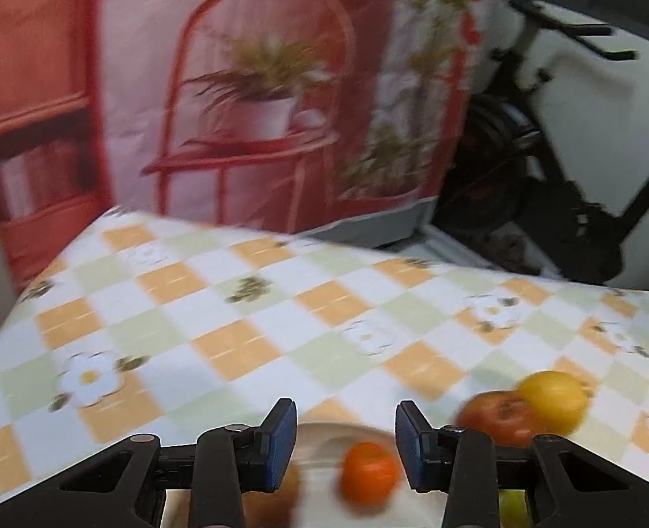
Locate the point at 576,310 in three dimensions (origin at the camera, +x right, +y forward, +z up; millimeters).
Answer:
(312, 467, -52)

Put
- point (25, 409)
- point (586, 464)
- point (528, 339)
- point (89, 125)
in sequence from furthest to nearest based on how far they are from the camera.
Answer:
1. point (89, 125)
2. point (528, 339)
3. point (25, 409)
4. point (586, 464)

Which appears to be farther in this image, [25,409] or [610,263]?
[610,263]

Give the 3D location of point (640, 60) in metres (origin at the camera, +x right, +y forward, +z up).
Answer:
(1.030, 1.030, 0.718)

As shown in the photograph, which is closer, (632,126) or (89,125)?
(89,125)

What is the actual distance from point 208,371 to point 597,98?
4.958ft

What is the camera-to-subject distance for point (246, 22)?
680 millimetres

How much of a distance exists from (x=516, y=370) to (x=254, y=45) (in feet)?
2.251

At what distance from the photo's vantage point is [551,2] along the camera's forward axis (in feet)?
4.263

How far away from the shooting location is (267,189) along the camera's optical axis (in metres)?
0.929

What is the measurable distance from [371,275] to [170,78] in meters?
0.490

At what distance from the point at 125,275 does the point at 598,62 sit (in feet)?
5.053

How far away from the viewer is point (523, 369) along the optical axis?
37.0 centimetres

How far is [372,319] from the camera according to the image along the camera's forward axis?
1.316 ft

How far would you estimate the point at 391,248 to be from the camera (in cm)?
145.5

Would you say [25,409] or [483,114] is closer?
[25,409]

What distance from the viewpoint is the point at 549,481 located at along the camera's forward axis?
6.7 centimetres

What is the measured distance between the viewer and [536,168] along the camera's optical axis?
1.243 m

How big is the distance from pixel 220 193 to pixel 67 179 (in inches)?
12.72

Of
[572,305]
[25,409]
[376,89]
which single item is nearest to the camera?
[25,409]

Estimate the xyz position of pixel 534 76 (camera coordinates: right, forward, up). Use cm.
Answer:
(63.5, 113.4, 59.8)

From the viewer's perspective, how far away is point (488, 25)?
3.641 ft

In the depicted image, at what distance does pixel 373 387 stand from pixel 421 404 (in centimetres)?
4.1
